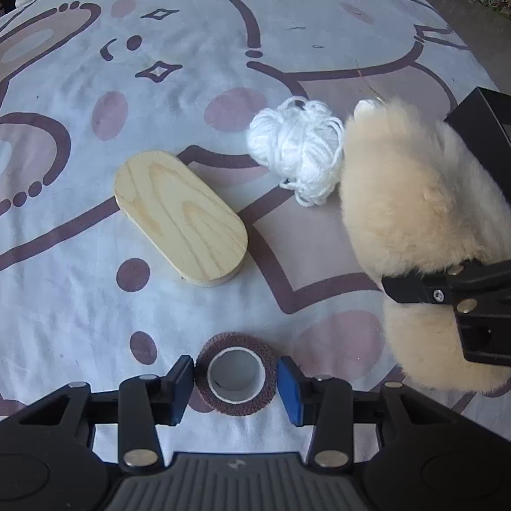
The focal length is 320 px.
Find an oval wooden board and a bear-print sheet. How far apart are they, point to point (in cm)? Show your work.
Oval wooden board: at (197, 232), depth ≈ 17.0 cm
Bear-print sheet: at (31, 288), depth ≈ 18.3 cm
Gap across the image ≈ 11.9 cm
Depth gap = 18.3 - 17.0 = 1.3 cm
Straight-line distance = sqrt(gap across the image^2 + depth gap^2) = sqrt(11.9^2 + 1.3^2) = 12.0 cm
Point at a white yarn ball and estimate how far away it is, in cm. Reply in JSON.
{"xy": [295, 142], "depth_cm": 17.0}
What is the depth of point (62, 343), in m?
0.179
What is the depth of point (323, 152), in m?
0.166
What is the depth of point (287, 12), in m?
0.239
